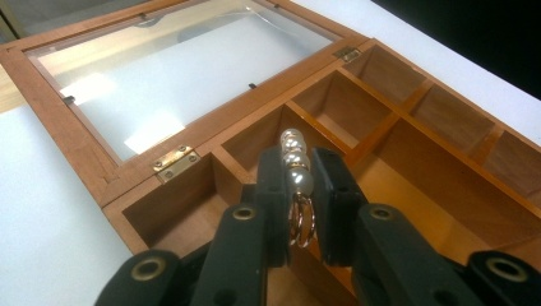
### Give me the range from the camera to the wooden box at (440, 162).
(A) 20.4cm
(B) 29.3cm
(A) 20.4cm

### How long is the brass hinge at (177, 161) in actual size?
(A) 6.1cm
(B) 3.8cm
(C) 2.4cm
(C) 2.4cm

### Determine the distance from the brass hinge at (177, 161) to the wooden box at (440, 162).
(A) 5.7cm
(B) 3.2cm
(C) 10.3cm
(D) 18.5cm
(D) 18.5cm

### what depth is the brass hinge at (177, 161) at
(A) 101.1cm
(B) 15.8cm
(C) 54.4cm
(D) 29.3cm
(B) 15.8cm

